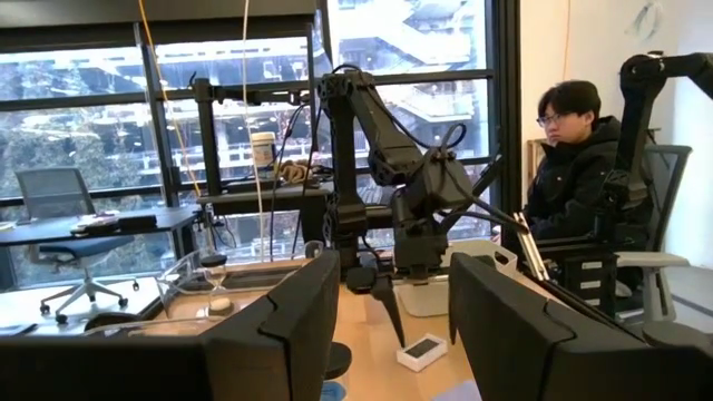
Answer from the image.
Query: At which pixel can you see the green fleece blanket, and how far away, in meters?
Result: I can't spot any green fleece blanket.
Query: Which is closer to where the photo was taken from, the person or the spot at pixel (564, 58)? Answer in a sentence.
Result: The person sits closer.
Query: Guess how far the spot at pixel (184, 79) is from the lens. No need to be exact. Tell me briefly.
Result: Estimated at 3.3 m.
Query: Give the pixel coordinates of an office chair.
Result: (54, 194)
